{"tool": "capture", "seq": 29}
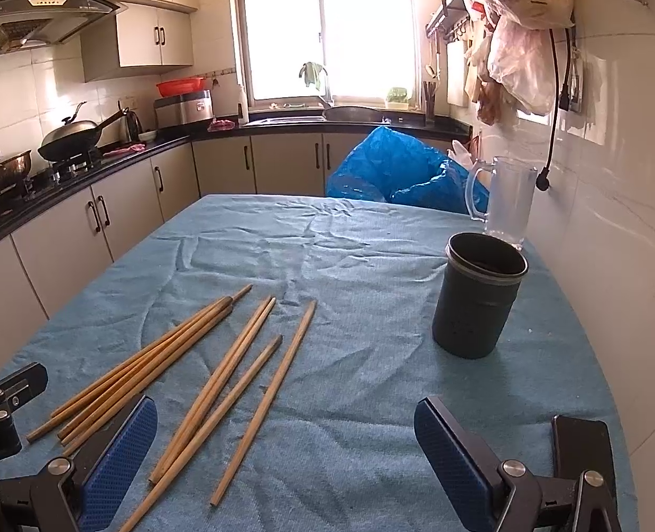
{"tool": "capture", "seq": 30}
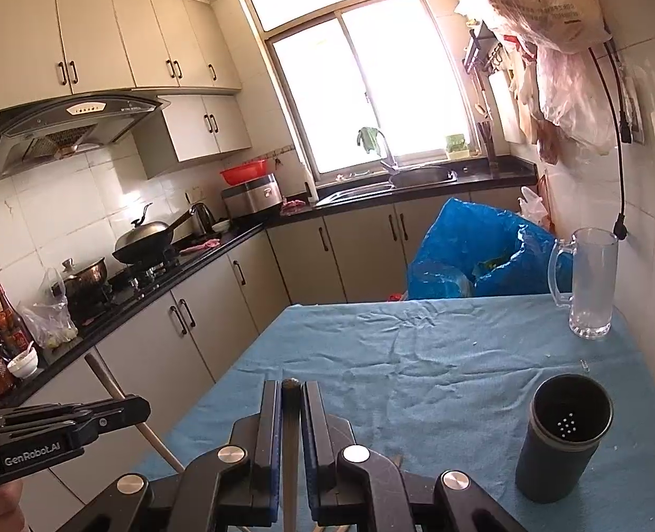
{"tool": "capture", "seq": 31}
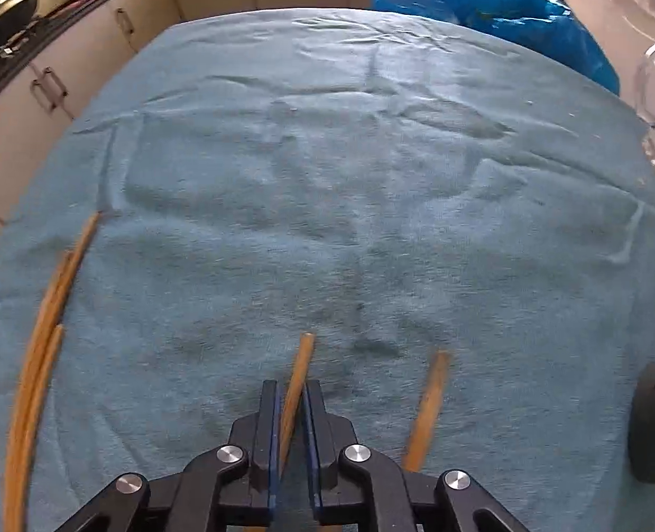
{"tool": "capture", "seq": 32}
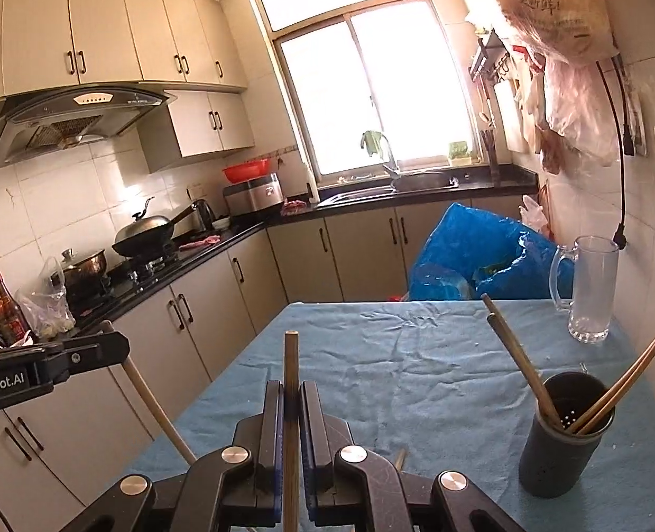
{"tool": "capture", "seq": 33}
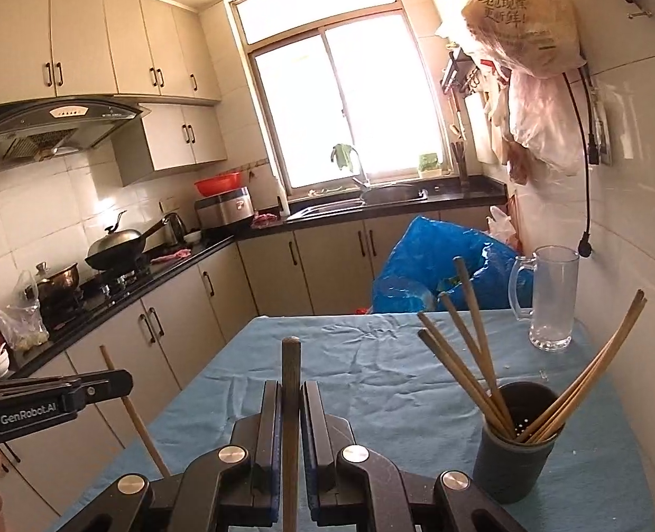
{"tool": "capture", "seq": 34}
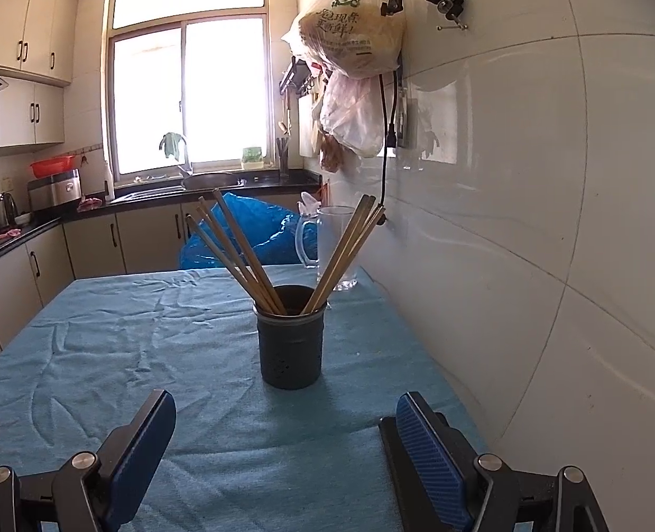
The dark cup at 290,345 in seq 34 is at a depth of 13.2 inches.
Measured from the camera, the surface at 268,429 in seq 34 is 11.6 inches away.
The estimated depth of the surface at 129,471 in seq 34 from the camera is 2.3 inches.
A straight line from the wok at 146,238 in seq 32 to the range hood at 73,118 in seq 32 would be 25.2 inches long.
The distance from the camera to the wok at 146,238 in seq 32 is 49.5 inches.
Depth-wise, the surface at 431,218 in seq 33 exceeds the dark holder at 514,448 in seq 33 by 49.7 inches.
